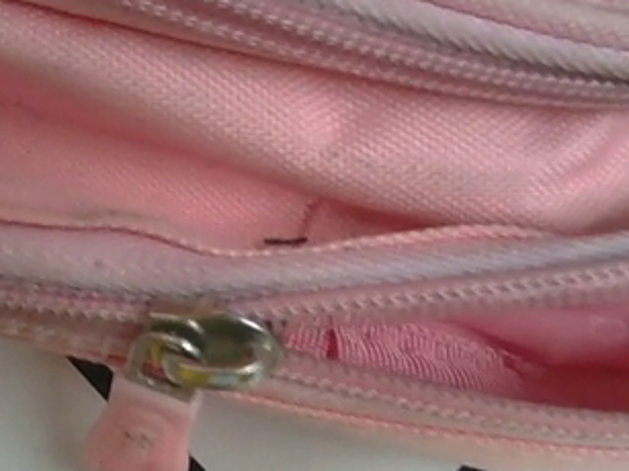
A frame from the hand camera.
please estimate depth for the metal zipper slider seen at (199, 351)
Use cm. 8.8 cm.
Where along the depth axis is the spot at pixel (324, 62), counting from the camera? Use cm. 8.8 cm.
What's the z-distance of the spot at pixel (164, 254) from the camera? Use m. 0.088 m.
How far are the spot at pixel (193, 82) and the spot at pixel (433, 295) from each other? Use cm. 3.6 cm.
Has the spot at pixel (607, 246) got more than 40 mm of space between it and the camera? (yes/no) Yes.
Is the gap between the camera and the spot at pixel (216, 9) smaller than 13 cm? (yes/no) Yes.
